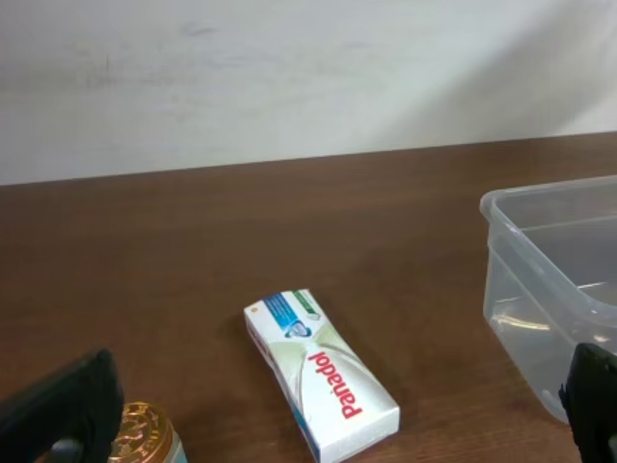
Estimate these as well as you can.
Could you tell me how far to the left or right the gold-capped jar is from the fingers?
I need to move sideways to line up with the gold-capped jar, and the move is 9.0 centimetres left.

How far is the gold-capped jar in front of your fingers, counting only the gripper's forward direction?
The along-axis distance from the fingertips to the gold-capped jar works out to 7.0 centimetres.

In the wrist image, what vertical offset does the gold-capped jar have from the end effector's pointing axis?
The up/down move of the end effector in its own frame that lines it up with the gold-capped jar is 11.7 centimetres down.

